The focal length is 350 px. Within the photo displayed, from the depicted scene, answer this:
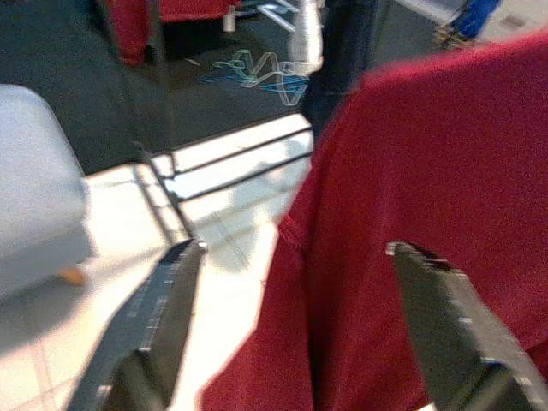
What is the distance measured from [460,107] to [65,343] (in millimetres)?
1012

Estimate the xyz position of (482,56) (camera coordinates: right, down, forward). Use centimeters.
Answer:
(5.7, -4.1, 9.5)

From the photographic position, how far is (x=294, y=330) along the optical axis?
15.3 cm

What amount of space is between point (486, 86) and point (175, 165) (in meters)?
0.811

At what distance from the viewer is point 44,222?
665mm

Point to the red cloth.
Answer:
[428,171]

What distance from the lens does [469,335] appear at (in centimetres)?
7.1

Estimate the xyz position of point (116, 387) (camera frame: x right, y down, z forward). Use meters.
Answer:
(-0.029, 0.033, 0.061)

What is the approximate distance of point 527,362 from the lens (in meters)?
0.065

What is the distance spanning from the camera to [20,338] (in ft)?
2.767

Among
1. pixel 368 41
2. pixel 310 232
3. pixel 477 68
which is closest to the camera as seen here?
pixel 477 68

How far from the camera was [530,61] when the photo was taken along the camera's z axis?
9.8cm

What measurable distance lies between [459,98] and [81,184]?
0.810 metres

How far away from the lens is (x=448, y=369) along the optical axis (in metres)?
0.076

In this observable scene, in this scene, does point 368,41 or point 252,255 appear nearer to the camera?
point 368,41

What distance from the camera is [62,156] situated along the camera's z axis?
30.91 inches

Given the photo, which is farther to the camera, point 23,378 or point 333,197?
point 23,378
